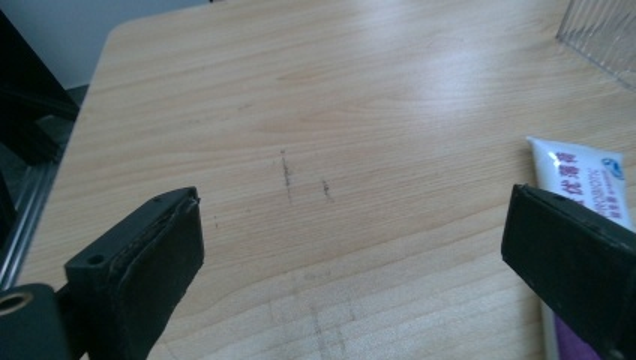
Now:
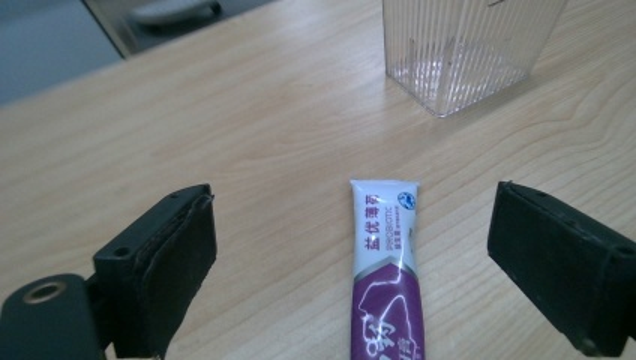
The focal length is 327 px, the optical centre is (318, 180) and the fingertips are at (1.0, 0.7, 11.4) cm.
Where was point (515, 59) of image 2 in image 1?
out of view
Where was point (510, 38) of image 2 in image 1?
out of view
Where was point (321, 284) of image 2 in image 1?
[487, 244]
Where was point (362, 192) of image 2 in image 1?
[548, 149]
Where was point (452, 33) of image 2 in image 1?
out of view
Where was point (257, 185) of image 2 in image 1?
[400, 125]
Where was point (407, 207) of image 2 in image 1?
[616, 175]
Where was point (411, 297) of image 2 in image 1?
out of view
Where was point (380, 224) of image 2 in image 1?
[582, 186]
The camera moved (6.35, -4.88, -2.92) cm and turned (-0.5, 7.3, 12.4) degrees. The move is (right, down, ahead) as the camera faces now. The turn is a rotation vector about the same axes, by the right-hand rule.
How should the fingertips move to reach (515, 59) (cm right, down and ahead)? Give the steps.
Match in image 1: out of view, so can't triangulate
Depth ≈ 24.5 cm
Right of the camera ≈ 14.9 cm
Down from the camera ≈ -9.2 cm
Offset = (right, down, depth) − fingertips = (14.9, -9.2, 24.5) − (1.0, 0.7, 11.4) = (13.9, -9.9, 13.1) cm
Would the fingertips close on that exact spot? no
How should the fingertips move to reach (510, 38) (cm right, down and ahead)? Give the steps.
Match in image 1: out of view, so can't triangulate
Depth ≈ 22.5 cm
Right of the camera ≈ 13.4 cm
Down from the camera ≈ -9.9 cm
Offset = (right, down, depth) − fingertips = (13.4, -9.9, 22.5) − (1.0, 0.7, 11.4) = (12.4, -10.6, 11.1) cm
Would the fingertips close on that exact spot? no
